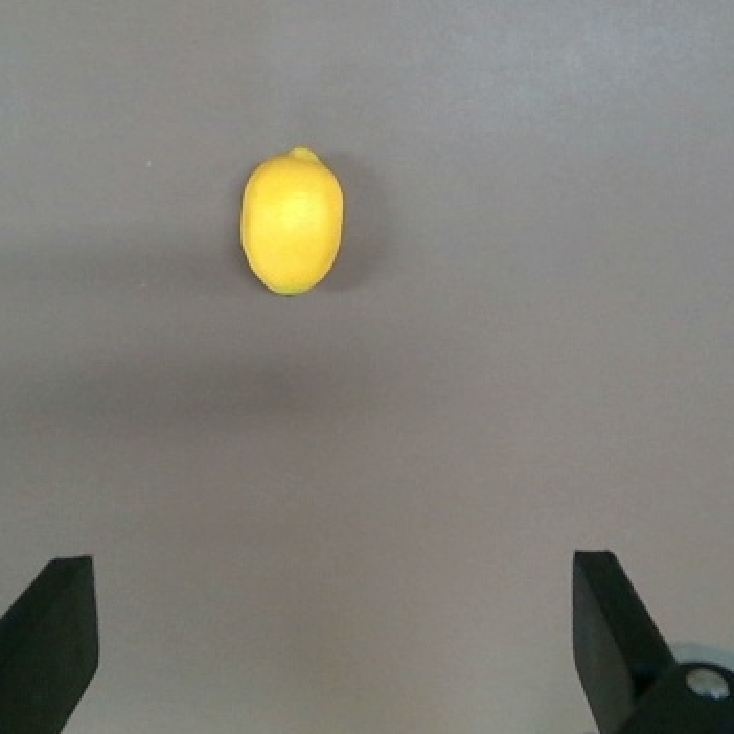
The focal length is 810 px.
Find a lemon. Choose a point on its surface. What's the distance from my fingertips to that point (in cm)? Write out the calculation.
Where the fingertips would meet: at (334, 567), depth ≈ 16.4 cm
Lemon: at (291, 195), depth ≈ 48.6 cm
Forward = object depth − fingertip depth = 48.6 − 16.4 = 32.2 cm
Right of the fingertips ≈ -4.7 cm
Down from the fingertips ≈ -10.6 cm
Total distance = √(forward² + right² + down²) = √(32.2² + (-4.7)² + (-10.6)²) = 34.2 cm
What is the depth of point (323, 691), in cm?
59.6
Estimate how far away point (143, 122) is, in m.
0.529
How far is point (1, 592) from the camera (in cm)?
58.9
